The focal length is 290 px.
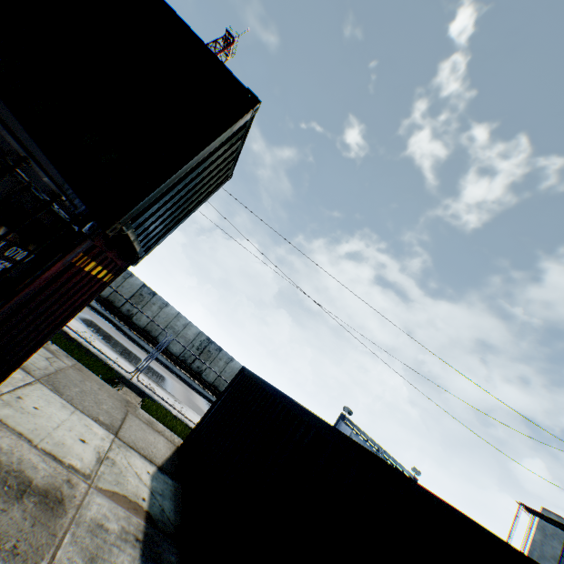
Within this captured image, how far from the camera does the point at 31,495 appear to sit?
3745mm

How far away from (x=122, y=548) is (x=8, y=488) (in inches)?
66.2

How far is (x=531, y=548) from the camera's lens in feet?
76.3

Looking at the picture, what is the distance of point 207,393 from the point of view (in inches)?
942

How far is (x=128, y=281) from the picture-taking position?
2378 centimetres

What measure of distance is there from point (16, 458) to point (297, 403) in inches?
168

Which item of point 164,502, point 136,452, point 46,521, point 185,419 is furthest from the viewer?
point 185,419

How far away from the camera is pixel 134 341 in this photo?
20761mm

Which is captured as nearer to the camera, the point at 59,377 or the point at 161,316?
the point at 59,377

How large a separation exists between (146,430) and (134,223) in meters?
6.61

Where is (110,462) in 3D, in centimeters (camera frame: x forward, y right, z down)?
(562, -328, 344)

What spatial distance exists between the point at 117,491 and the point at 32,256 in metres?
4.42

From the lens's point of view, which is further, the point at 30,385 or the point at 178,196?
the point at 30,385

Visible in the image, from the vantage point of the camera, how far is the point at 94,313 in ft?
63.3

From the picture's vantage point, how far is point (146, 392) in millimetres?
11453

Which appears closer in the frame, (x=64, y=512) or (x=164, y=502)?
(x=64, y=512)

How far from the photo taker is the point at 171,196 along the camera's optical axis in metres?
4.65

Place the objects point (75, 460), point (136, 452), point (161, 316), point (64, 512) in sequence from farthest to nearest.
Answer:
point (161, 316), point (136, 452), point (75, 460), point (64, 512)

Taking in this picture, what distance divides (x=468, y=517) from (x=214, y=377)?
974 inches

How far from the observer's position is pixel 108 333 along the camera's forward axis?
17121 mm

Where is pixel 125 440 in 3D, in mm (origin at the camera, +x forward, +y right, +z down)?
(6787, -3624, 3655)

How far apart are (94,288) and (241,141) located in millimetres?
3735

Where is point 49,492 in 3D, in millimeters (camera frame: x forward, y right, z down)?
(3987, -3144, 2842)
